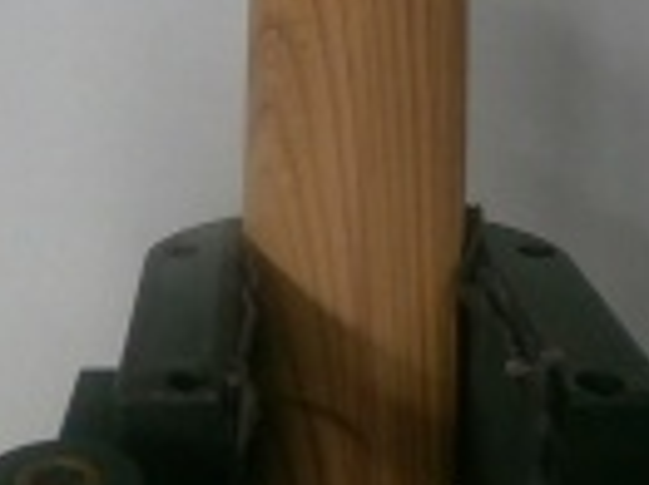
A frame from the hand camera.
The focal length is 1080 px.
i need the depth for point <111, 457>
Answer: 7.4 centimetres
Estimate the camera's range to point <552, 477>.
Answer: 7.7 centimetres
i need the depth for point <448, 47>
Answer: 9.7 centimetres
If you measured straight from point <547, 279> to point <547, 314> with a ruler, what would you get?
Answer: 0.8 centimetres
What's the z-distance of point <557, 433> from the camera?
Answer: 7.6 centimetres
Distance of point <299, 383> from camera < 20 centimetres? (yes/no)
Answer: yes
